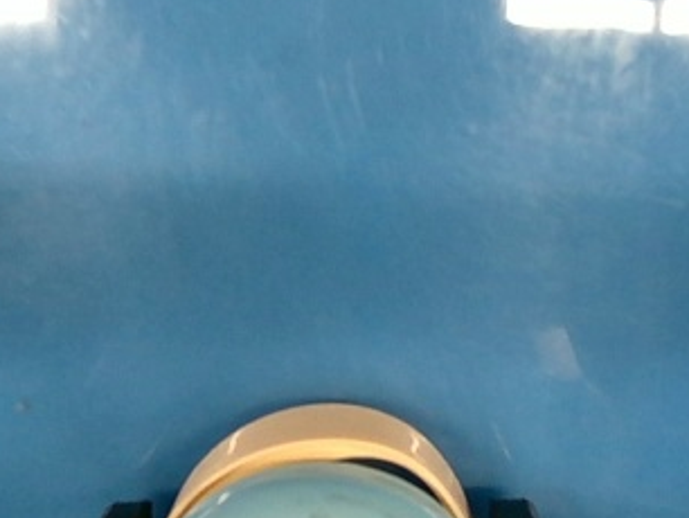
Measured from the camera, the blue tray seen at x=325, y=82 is 149 millimeters away.
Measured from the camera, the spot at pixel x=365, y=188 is 152 millimeters away.
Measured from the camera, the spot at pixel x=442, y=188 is 151 millimeters away.
